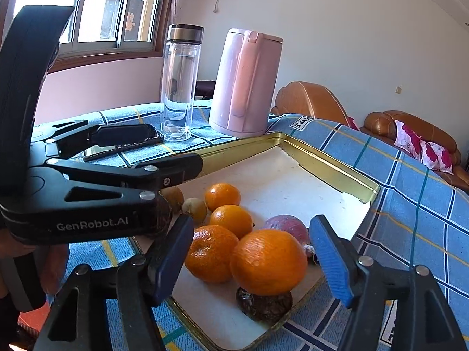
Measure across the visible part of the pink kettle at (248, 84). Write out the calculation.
Physical span ≈ 12.6 cm
Edge pixels: (216, 78), (274, 89)
Span in pixels = sqrt((274 - 216)^2 + (89 - 78)^2) = 59 px
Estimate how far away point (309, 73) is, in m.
2.260
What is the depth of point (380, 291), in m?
0.057
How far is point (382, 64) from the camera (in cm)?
208.8
